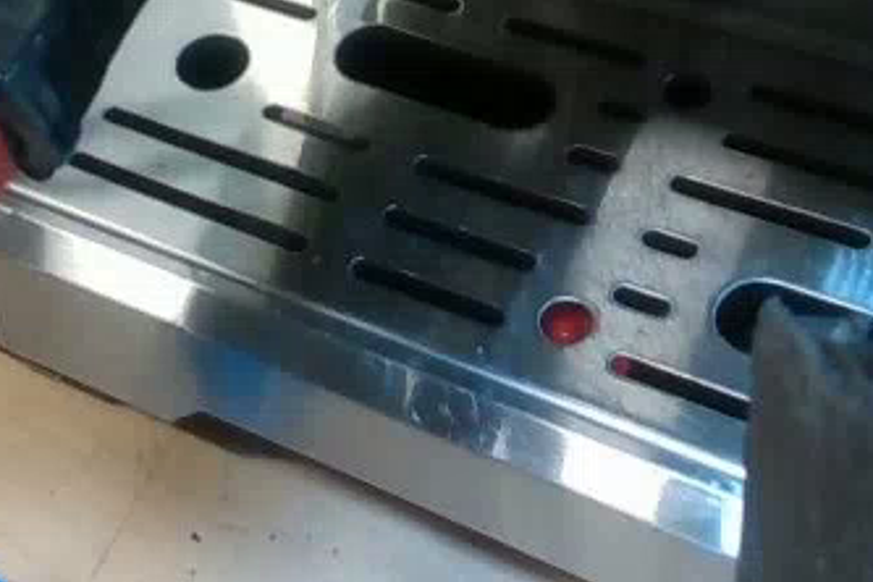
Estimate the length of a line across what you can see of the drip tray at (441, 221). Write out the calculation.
Real size ≈ 13.0 cm
Opposite edges: (442, 513), (642, 8)
Size in the image = √((642 − 442)² + (513 − 8)²) = 543 px
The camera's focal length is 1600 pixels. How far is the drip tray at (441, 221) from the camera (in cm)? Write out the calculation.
Distance = focal length × real size ÷ size in the image = 1600 × 13.0 ÷ 543 = 38.3 cm
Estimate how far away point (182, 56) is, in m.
0.409
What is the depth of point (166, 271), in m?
0.367
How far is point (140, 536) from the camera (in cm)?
38.9
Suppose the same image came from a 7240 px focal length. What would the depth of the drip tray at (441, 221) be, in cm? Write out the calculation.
Distance = focal length × real size ÷ size in the image = 7240 × 13.0 ÷ 543 = 173.3 cm
